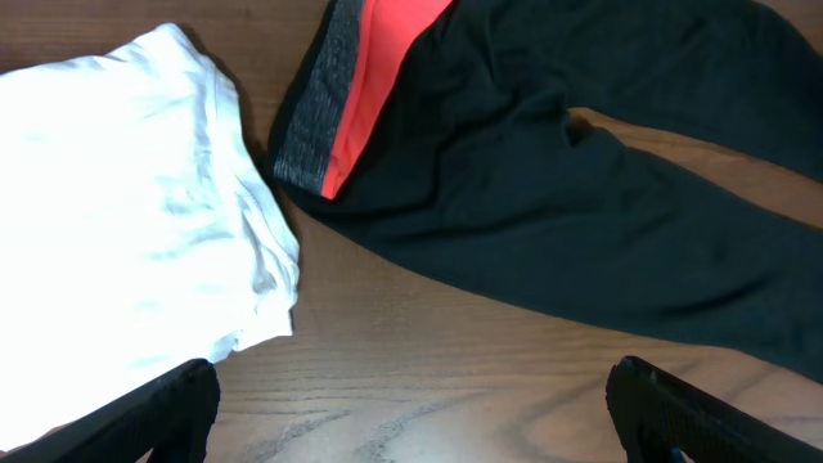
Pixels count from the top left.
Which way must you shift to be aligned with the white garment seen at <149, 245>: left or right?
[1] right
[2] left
[2]
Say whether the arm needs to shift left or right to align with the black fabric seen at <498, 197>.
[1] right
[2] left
[1]
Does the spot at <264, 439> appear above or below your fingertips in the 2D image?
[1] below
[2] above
[1]
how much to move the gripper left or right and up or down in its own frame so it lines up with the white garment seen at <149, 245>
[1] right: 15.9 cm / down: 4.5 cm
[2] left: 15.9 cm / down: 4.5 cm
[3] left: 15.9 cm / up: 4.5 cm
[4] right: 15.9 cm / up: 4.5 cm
[2]
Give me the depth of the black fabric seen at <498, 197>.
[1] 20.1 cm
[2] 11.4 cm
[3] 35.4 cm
[3]
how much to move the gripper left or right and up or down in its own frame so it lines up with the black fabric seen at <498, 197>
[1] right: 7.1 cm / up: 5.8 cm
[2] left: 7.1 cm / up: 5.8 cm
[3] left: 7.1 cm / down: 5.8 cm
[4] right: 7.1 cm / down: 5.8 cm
[4]
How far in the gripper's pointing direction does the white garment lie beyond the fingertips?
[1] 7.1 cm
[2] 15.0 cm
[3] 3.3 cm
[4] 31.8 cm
[2]
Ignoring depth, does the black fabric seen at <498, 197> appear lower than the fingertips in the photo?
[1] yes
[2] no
[2]
